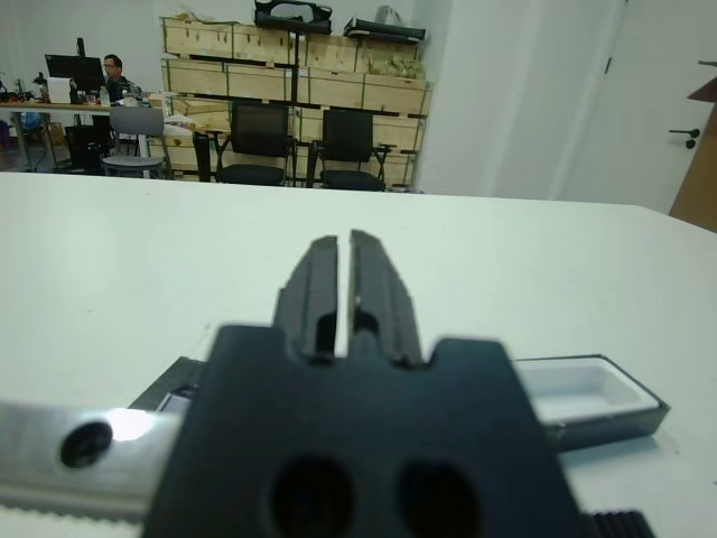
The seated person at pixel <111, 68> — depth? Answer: The camera is 9.0 feet from the seated person at pixel <111, 68>.
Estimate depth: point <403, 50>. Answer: 9.4 feet from the camera.
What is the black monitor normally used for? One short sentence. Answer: It is used to display output from a computer.
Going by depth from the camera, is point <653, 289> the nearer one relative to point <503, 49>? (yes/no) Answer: yes
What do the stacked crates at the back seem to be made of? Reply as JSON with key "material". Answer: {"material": "wood"}
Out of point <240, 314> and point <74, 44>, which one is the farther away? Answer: Point <74, 44> lies farther out.
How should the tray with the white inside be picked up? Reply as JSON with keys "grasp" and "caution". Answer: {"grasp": "grip it by a side wall or rim", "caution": "keep it level and avoid squeezing too hard"}
